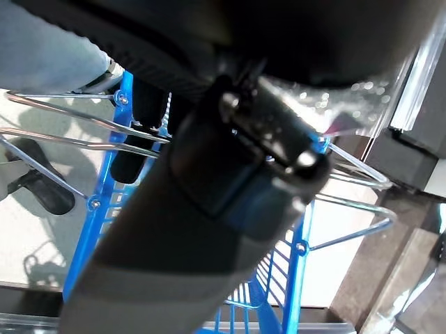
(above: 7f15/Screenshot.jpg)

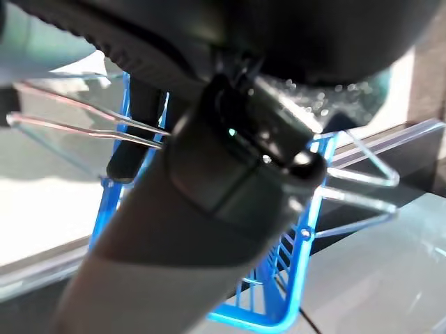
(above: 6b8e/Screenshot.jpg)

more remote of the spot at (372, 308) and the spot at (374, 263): The spot at (374, 263)
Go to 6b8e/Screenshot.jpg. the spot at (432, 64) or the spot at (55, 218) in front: The spot at (55, 218)
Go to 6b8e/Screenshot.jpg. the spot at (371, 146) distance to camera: 73.7 cm
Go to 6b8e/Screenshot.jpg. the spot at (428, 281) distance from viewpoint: 61.5 cm
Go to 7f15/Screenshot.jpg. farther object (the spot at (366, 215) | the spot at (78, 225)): The spot at (366, 215)
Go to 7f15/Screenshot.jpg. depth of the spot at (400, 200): 82.0 cm
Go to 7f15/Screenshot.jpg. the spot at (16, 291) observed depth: 50.8 cm
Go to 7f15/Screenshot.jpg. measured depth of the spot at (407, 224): 78.3 cm
